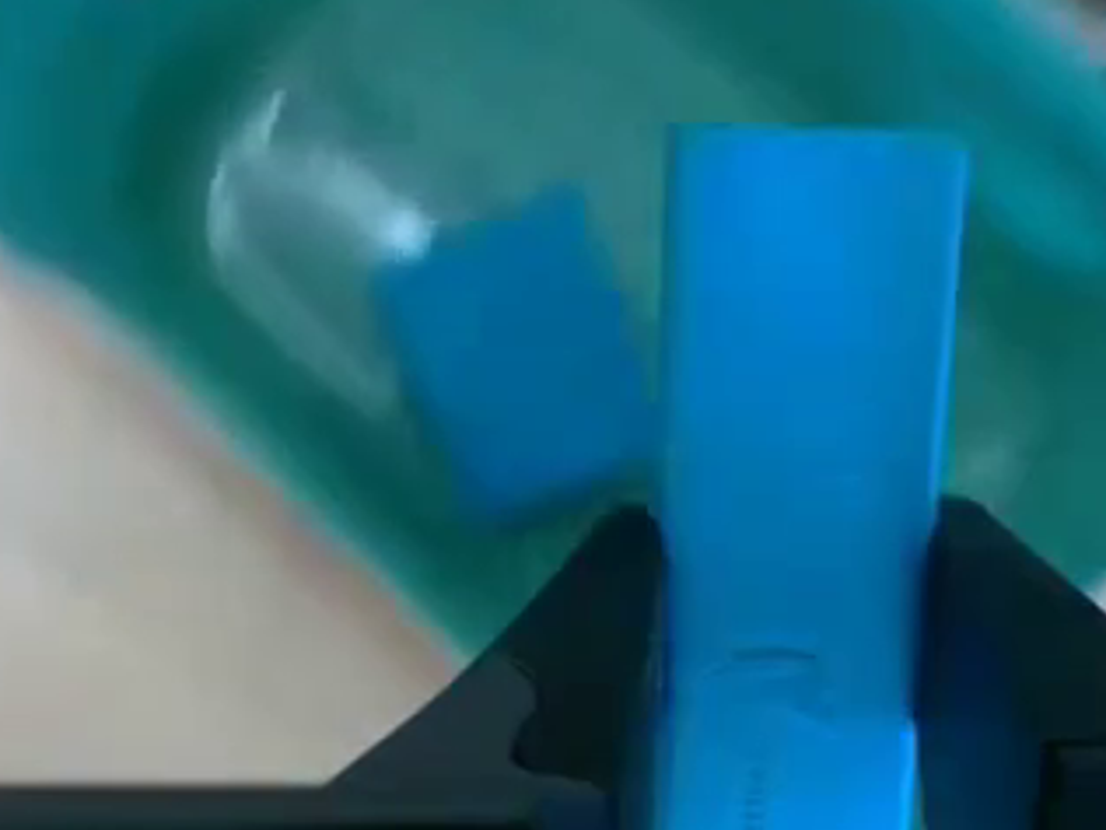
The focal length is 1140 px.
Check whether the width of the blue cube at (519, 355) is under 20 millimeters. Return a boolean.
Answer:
False
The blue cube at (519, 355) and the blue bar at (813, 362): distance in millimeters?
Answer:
72
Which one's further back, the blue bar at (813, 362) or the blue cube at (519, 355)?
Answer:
blue cube
